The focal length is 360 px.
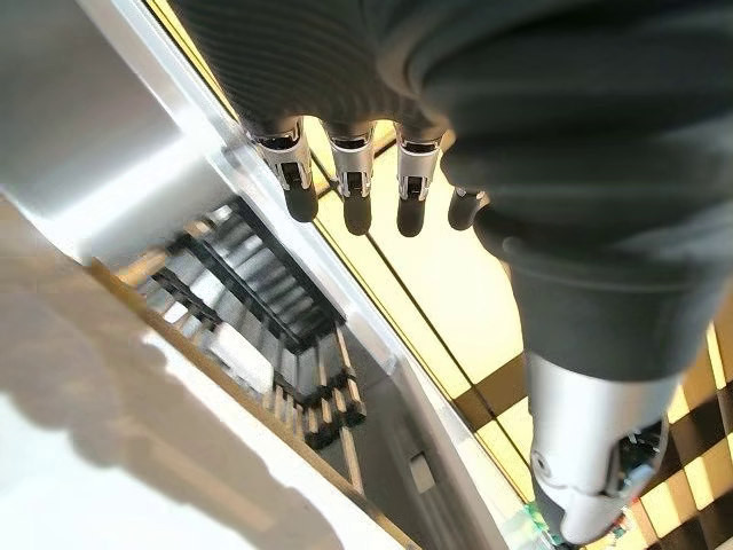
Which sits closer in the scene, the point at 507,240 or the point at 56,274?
the point at 507,240

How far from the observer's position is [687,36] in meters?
0.038

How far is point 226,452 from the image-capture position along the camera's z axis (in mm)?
158

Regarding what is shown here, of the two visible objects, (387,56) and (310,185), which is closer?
(387,56)

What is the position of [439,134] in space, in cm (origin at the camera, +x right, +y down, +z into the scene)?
(2.5, -6.2, 13.8)

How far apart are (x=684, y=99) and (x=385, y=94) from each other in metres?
0.049

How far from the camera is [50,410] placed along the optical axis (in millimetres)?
113

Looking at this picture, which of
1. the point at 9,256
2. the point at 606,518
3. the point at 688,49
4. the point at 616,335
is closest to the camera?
the point at 688,49

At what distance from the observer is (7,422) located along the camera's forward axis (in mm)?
102

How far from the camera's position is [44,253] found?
0.139 m

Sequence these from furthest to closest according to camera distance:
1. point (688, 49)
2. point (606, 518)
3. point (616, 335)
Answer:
point (606, 518) → point (616, 335) → point (688, 49)

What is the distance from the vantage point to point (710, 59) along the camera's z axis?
3.8 cm

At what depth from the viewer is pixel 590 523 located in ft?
0.291

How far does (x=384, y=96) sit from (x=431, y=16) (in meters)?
0.026

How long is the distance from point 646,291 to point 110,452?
15.5 cm

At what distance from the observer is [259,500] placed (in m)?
0.158

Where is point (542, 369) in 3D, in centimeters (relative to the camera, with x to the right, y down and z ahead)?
(3.4, 1.5, 7.3)

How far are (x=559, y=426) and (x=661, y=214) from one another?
0.162 ft

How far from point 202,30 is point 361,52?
0.030 metres

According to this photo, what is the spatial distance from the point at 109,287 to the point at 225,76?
12.4 centimetres

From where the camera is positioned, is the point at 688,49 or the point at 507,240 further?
the point at 507,240

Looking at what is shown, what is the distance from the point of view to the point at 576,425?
0.074 metres

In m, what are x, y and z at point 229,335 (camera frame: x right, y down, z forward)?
(-0.130, 0.036, 0.322)
